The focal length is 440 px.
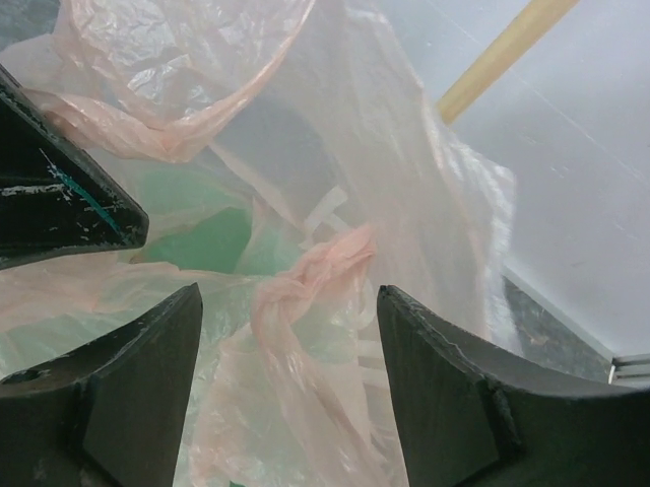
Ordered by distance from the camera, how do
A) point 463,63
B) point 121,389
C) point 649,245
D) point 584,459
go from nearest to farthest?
point 584,459 → point 121,389 → point 463,63 → point 649,245

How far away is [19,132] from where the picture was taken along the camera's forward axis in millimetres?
107

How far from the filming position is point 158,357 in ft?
0.325

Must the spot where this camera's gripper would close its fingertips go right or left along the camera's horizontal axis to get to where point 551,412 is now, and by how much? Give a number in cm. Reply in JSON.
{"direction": "right", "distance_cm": 3.8}

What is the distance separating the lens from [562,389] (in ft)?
0.217

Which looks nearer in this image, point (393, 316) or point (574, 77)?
point (393, 316)

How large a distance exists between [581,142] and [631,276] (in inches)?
8.91

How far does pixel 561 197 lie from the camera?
60.0 cm

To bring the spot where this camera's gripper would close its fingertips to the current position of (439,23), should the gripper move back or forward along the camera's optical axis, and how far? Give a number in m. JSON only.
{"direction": "forward", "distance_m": 0.370}

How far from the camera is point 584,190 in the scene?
57.6 centimetres

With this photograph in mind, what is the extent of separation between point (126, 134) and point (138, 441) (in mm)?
84

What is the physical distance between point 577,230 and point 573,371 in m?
0.232

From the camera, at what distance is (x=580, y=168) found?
55.8 cm

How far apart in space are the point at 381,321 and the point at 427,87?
506 mm

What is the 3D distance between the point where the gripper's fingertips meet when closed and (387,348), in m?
0.037

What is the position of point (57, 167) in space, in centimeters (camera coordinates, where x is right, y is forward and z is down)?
(-7.6, 11.8, -2.1)

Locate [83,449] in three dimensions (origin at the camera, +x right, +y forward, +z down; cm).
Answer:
(-3.7, 6.4, 3.1)

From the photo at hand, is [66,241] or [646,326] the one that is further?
[646,326]

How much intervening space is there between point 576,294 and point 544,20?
1.754 feet

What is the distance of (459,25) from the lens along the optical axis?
510 mm

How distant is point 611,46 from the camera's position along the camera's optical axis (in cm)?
45.4

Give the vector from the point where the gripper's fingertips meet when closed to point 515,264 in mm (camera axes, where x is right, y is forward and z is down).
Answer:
(313, 570, 16)

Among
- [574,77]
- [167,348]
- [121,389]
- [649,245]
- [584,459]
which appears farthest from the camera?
[649,245]

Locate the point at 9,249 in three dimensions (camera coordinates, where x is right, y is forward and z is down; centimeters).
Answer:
(-9.1, 11.9, 0.2)

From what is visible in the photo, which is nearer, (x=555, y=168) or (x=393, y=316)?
(x=393, y=316)

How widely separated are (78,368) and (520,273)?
0.740m

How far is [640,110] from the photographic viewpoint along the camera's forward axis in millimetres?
482
